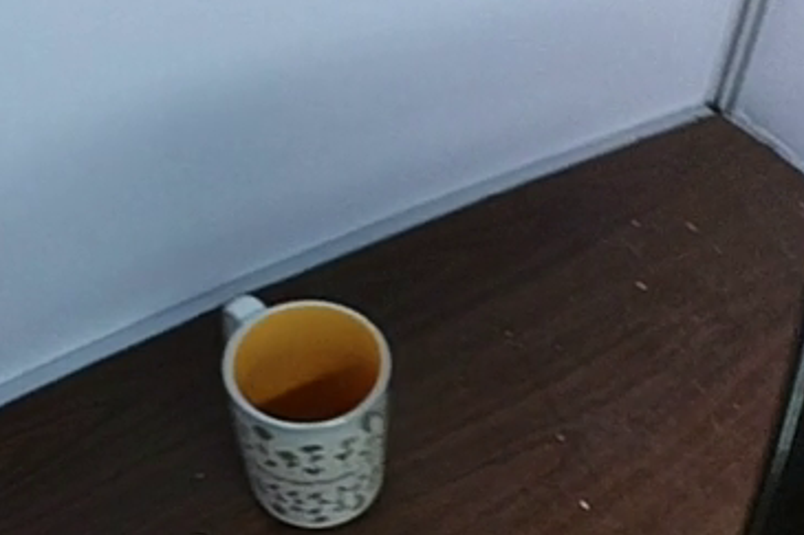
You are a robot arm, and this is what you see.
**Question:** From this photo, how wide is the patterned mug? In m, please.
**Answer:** 0.081

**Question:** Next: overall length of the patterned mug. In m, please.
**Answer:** 0.136

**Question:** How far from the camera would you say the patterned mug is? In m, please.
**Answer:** 0.439

